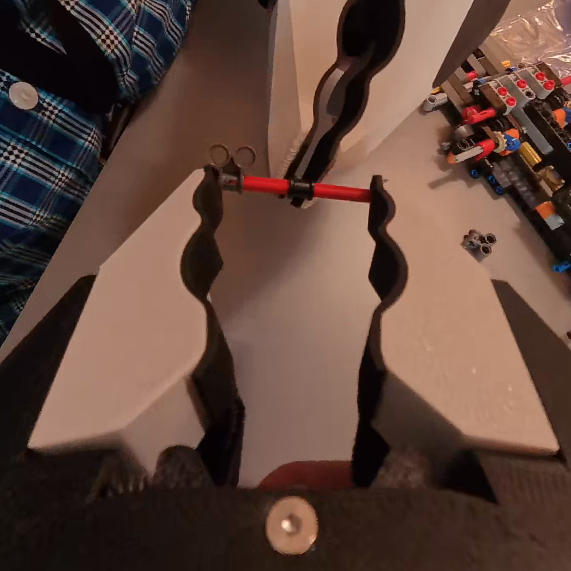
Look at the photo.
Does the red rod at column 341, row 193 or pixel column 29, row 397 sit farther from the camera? the red rod at column 341, row 193
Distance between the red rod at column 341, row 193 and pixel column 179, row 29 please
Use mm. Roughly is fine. 177 mm
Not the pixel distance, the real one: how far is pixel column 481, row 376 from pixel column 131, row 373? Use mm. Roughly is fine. 56 mm
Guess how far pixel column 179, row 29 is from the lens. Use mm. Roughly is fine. 241 mm
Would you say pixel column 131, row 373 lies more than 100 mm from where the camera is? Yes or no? no
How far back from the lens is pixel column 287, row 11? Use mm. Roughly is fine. 129 mm
